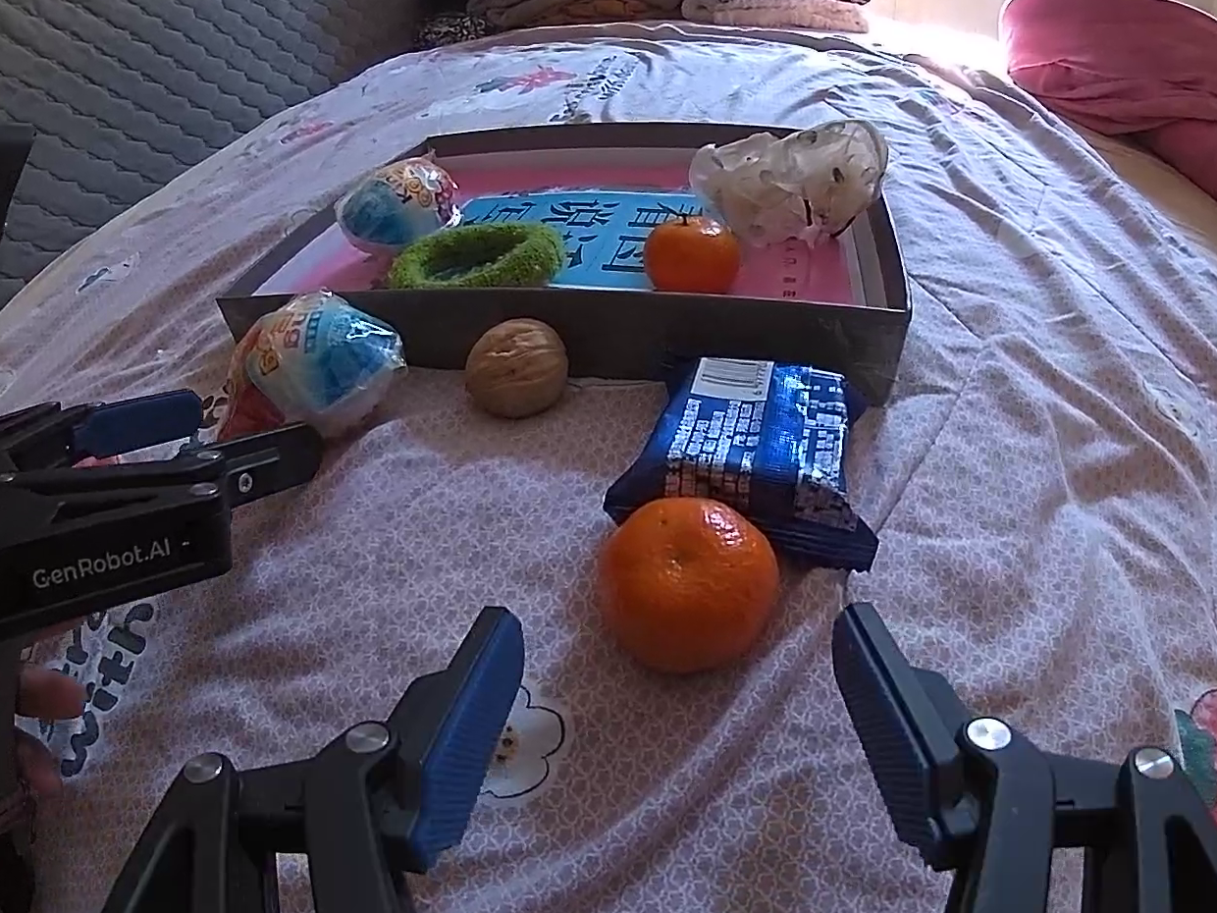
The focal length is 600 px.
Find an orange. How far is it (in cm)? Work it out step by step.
Location: (690, 577)
Edges: (599, 585), (778, 585)
Size in pixels = 778 - 599 = 179 px
Physical size ≈ 3.9 cm
Depth = focal length * physical size / size in pixels = 600 * 3.9 / 179 = 13.1 cm
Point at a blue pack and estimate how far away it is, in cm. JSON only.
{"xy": [745, 435], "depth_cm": 15.5}
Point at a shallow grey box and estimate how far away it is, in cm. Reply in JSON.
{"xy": [630, 334], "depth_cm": 19.6}
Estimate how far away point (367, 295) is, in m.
0.20
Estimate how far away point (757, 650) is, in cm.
13.5
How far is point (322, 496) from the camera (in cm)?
16.5
